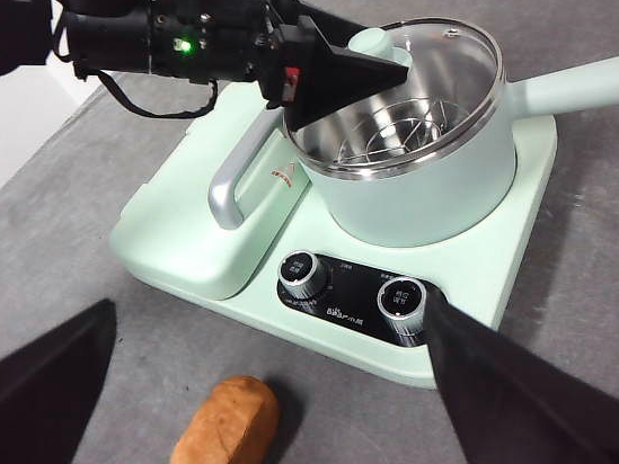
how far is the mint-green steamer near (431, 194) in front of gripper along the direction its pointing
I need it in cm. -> 20.8 cm
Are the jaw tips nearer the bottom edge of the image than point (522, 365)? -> no
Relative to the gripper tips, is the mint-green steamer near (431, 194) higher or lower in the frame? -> higher
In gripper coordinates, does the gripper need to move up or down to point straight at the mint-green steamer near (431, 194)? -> down
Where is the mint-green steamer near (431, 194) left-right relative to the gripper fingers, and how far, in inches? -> 4.2 in to the right
